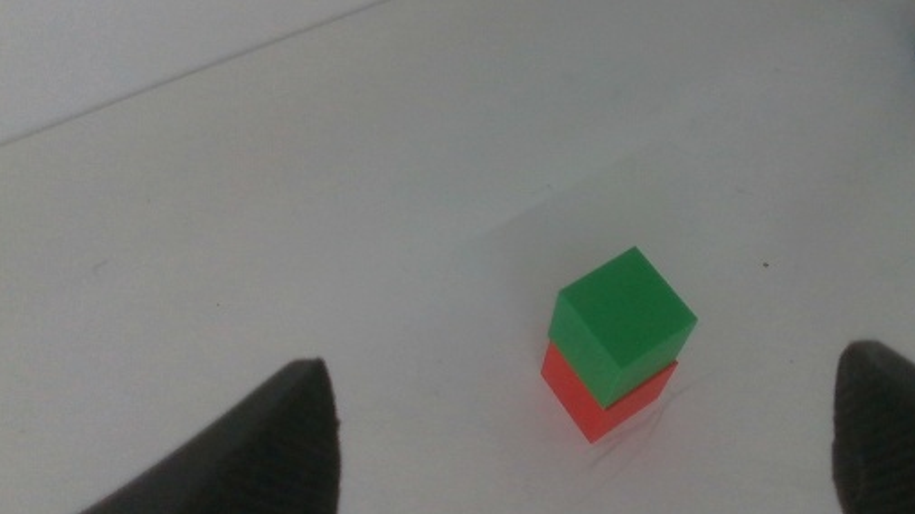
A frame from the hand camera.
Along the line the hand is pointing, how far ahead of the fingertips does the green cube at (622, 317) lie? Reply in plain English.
Measured along the approach axis, the fingertips are short of the green cube at (622, 317) by 25.3 cm.
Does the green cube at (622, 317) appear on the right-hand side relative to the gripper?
yes
